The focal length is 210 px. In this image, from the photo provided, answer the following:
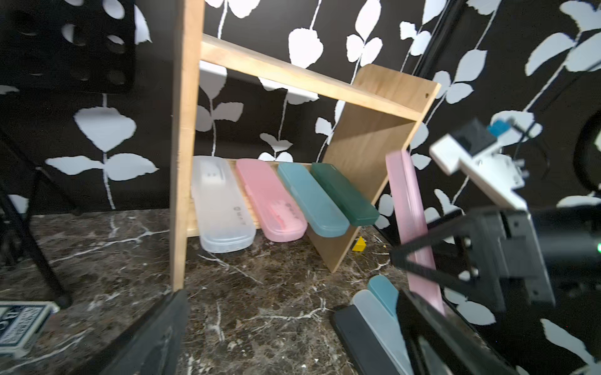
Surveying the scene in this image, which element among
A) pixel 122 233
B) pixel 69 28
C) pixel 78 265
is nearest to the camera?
pixel 69 28

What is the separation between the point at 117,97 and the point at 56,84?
0.165 m

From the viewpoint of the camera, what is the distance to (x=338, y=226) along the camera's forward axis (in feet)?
1.209

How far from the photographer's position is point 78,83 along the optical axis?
0.307 metres

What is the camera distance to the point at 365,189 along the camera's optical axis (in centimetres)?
48.6

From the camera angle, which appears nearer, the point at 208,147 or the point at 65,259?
the point at 65,259

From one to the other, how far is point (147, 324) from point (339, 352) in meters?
0.477

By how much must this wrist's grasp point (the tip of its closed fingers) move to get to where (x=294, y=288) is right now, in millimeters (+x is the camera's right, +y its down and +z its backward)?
(-2, 193, -417)

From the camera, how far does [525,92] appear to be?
55.9 centimetres

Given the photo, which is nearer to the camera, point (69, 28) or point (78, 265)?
point (69, 28)

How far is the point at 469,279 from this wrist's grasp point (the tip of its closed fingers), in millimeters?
148

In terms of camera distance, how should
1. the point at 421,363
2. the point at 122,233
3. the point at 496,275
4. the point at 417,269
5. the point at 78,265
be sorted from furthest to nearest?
the point at 122,233 > the point at 78,265 > the point at 417,269 > the point at 496,275 > the point at 421,363

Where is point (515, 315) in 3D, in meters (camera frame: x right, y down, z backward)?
(0.598, 0.339, -0.570)

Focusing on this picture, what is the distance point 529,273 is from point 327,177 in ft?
1.206

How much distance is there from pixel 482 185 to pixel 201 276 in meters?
0.503

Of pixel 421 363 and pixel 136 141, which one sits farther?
pixel 136 141

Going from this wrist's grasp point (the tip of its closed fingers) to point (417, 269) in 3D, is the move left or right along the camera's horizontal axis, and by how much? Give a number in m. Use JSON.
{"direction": "right", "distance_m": 0.107}

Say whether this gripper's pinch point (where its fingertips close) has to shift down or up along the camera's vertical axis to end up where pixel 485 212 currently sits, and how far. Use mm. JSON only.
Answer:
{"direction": "up", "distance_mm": 29}

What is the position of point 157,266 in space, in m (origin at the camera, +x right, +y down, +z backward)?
(-0.295, 0.169, -0.453)

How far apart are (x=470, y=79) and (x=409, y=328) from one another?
2.763 ft

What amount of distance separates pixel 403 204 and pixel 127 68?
1.446ft

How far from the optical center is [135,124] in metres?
0.484

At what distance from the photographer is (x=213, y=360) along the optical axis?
356 millimetres

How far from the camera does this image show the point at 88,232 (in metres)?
0.466

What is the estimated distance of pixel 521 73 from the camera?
56.5 cm

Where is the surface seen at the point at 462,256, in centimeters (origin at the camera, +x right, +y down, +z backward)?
(13.2, 5.5, -16.6)

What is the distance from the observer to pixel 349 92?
0.942 feet
